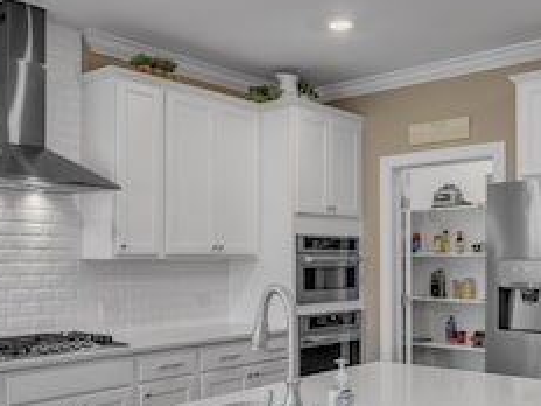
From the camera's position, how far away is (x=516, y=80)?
4.58 metres

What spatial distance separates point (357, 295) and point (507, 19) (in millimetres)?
2181

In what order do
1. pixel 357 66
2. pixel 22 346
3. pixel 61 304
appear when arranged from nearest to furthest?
pixel 22 346, pixel 61 304, pixel 357 66

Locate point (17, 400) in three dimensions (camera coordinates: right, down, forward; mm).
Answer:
(-1168, 910, 3270)

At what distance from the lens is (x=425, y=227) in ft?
19.2

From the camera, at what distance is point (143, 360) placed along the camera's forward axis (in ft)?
12.8

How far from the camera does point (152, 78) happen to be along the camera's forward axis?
4563 millimetres

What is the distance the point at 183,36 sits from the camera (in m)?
4.69

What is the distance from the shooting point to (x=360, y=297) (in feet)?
18.4

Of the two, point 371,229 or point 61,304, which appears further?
point 371,229

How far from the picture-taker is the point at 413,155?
5470 millimetres

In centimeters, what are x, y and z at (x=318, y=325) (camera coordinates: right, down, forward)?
(33, 87, 514)

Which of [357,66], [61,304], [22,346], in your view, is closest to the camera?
[22,346]

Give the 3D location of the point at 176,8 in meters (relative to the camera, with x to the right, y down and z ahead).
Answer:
(-0.53, -1.06, 4.20)

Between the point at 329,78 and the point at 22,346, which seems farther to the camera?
the point at 329,78

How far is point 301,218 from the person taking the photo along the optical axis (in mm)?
5158

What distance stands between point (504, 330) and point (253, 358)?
60.2 inches

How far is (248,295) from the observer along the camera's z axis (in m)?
5.32

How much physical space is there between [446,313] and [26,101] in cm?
352

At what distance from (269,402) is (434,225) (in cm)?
411

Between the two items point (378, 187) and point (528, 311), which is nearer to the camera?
point (528, 311)

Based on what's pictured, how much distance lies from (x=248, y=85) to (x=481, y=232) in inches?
81.7

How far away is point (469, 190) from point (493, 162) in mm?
702
